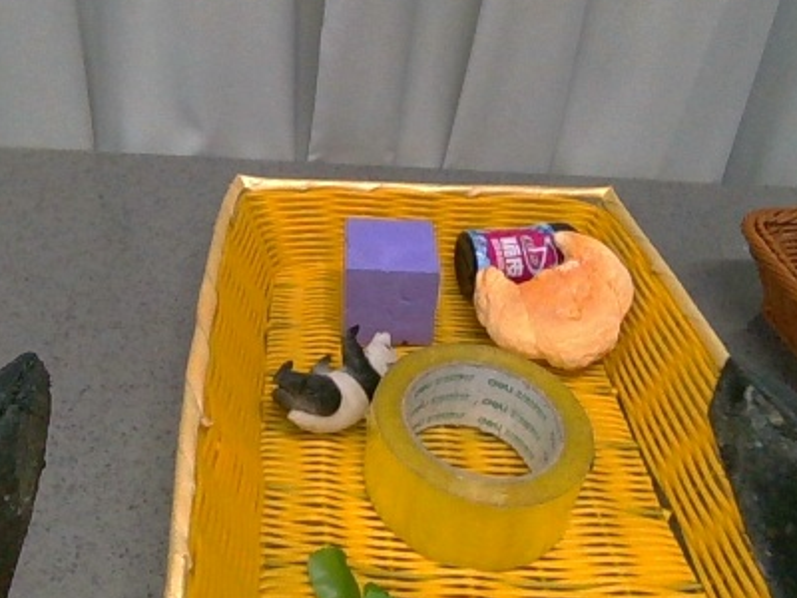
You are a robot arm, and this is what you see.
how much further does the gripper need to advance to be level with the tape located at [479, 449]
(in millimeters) The tape located at [479, 449] is 248 mm ahead.
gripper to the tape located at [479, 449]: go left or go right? My answer: right.
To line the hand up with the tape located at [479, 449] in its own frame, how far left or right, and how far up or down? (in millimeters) Go 91 mm to the right and 260 mm down.
